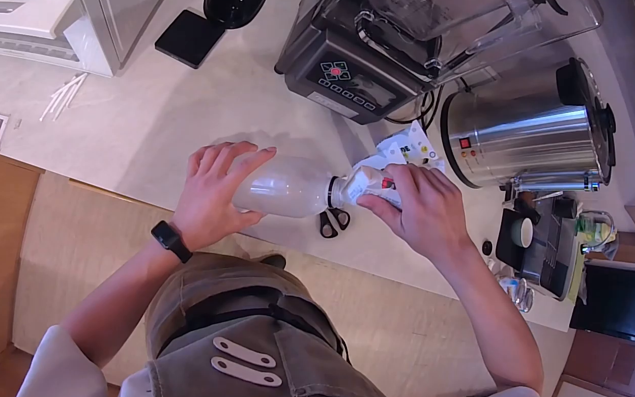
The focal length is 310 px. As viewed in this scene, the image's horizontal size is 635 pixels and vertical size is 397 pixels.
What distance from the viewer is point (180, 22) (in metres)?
0.500

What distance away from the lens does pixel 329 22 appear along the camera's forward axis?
382 millimetres

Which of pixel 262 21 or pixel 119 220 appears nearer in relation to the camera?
pixel 262 21

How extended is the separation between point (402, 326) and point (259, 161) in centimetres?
176.1

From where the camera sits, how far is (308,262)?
5.067ft

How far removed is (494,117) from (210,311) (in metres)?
0.666

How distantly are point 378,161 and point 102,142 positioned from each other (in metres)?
0.473

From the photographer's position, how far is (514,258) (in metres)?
0.851

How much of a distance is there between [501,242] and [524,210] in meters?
0.293

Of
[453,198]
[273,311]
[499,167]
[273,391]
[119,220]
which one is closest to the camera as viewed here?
[273,391]

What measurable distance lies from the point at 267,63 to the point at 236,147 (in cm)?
24.5

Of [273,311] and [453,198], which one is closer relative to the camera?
[453,198]

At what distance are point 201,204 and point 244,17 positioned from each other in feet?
1.319

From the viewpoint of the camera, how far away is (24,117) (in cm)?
36.3

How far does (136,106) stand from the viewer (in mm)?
453

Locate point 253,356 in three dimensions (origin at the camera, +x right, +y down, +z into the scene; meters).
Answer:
(-0.057, 0.149, 0.266)

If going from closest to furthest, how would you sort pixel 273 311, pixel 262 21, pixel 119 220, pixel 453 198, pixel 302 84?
pixel 453 198 → pixel 273 311 → pixel 302 84 → pixel 262 21 → pixel 119 220

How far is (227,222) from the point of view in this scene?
0.396 meters

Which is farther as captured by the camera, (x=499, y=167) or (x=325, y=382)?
(x=499, y=167)

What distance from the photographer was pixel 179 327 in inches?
14.36

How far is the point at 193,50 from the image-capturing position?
1.734 feet

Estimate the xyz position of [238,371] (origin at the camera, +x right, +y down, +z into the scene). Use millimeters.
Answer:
(-63, 146, 230)

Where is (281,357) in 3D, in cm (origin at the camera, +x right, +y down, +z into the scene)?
(-3.2, 16.0, 28.6)
